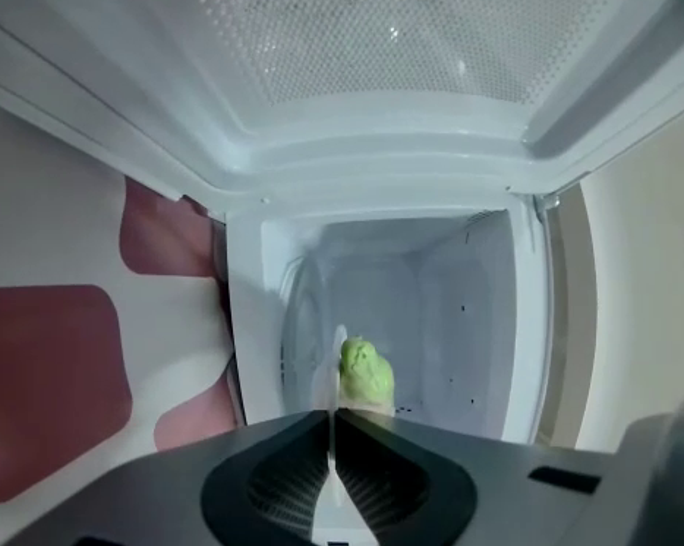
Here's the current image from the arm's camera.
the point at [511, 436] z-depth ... 5 inches
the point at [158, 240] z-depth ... 4 inches
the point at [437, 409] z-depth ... 12 inches
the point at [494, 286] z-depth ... 7 inches
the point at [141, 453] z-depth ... 2 inches
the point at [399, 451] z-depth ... 2 inches
